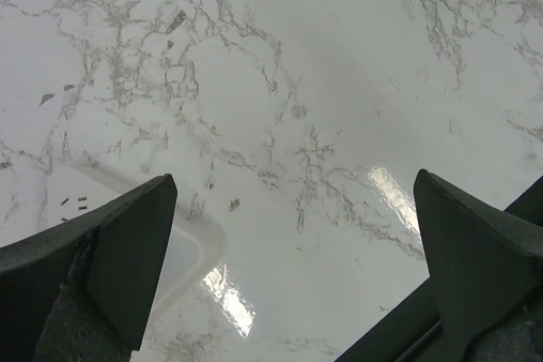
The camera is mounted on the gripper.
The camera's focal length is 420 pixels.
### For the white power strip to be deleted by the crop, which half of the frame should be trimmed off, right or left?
left

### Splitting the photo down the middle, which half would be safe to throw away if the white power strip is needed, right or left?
right

